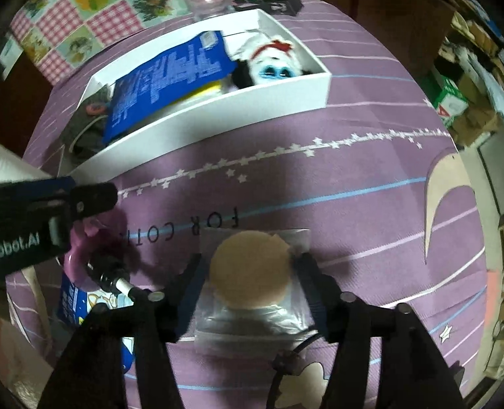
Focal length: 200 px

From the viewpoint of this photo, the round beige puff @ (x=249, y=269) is 12.1 cm away.
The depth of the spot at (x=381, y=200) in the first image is 12.7 cm.
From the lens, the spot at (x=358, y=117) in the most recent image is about 15.0 cm away.
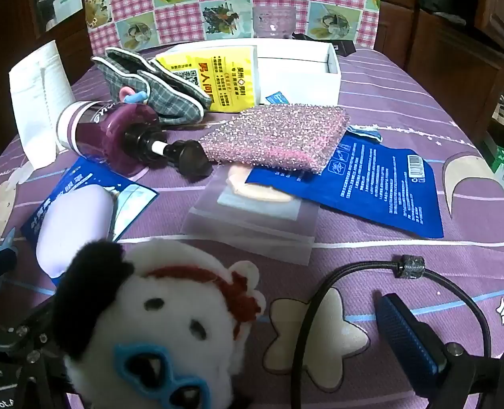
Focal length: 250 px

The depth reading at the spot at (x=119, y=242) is 14.0 cm.
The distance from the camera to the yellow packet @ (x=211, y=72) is 19.4 cm.
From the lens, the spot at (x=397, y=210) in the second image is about 13.0 cm away.
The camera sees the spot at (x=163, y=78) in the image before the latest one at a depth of 12.8 cm.
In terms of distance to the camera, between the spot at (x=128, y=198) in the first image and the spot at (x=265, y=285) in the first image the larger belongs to the spot at (x=128, y=198) in the first image.
